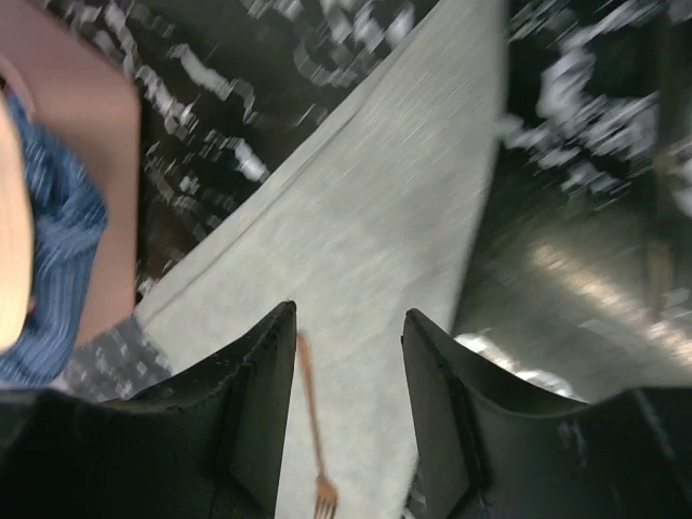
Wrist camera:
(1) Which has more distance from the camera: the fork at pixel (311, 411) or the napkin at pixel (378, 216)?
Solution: The fork
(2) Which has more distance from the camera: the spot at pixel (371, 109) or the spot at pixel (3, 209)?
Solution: The spot at pixel (3, 209)
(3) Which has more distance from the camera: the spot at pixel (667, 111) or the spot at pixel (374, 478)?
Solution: The spot at pixel (374, 478)
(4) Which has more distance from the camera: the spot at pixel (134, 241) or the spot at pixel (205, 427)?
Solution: The spot at pixel (134, 241)
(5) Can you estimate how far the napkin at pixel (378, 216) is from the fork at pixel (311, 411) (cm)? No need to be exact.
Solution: Around 19 cm
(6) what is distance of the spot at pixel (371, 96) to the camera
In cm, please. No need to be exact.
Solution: Around 21 cm
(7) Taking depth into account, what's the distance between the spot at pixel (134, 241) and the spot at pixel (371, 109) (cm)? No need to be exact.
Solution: Around 31 cm
